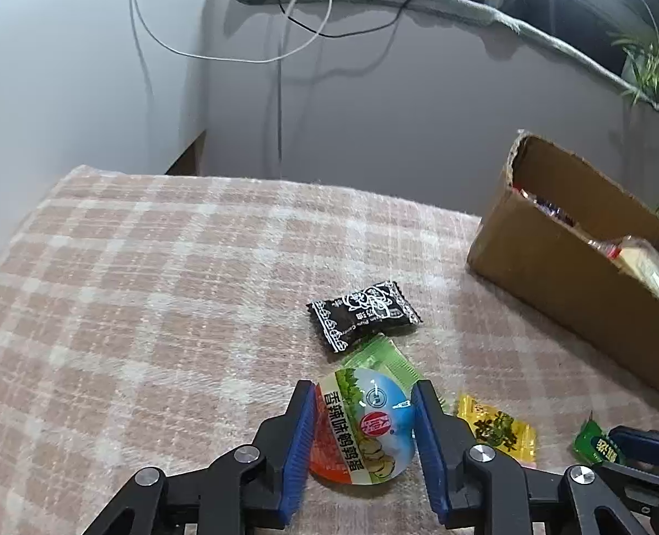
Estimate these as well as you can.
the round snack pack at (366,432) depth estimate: 3.9 inches
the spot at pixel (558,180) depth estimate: 10.1 inches
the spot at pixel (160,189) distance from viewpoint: 8.3 inches
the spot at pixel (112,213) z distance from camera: 7.5 inches
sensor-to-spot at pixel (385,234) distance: 8.1 inches
